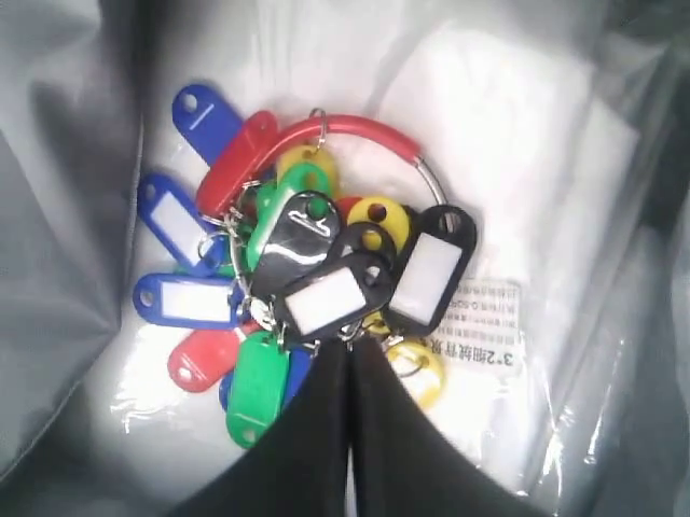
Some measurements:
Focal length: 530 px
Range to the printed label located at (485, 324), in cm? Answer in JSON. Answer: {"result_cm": 18.1}
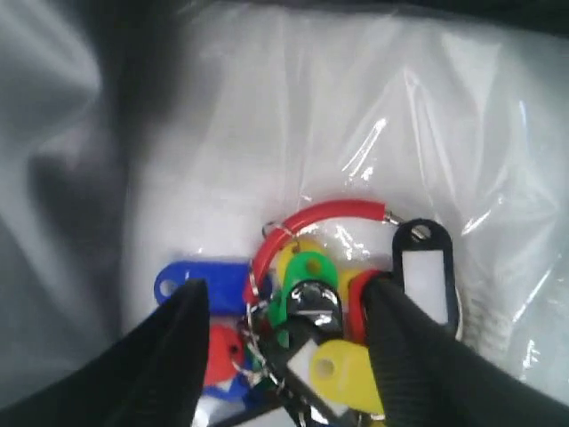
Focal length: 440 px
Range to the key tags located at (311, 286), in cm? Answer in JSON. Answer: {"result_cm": 16.4}
